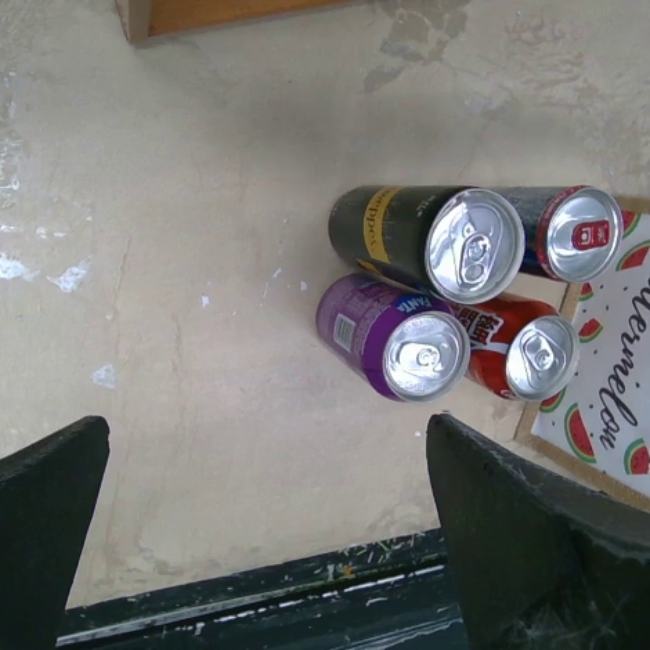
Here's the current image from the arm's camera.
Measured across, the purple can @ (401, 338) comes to 58 millimetres.
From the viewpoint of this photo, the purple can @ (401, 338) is 296 millimetres away.
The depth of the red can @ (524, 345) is 318 millimetres.
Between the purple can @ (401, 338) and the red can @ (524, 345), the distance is 81 millimetres.
